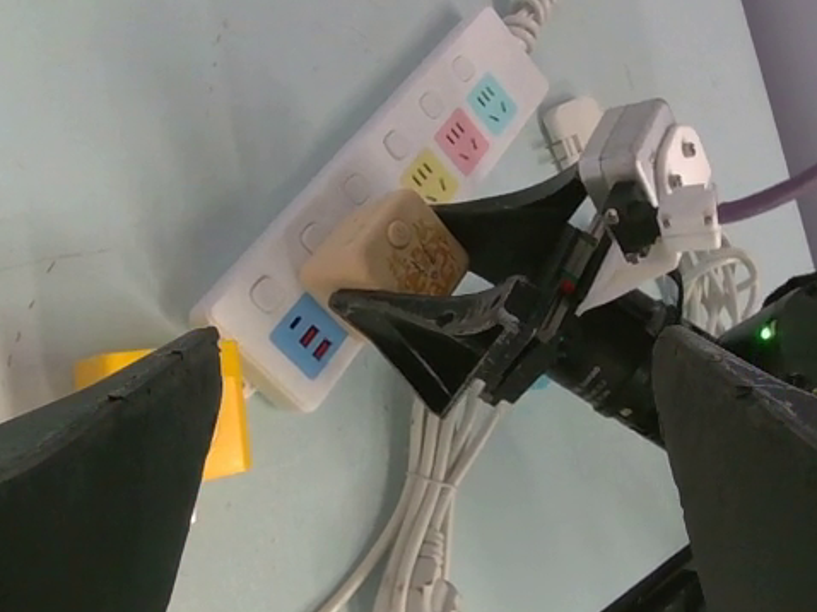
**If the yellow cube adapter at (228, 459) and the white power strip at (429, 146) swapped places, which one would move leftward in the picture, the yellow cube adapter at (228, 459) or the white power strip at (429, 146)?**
The white power strip.

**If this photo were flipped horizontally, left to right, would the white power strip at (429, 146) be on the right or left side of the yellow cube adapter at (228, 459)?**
Left.

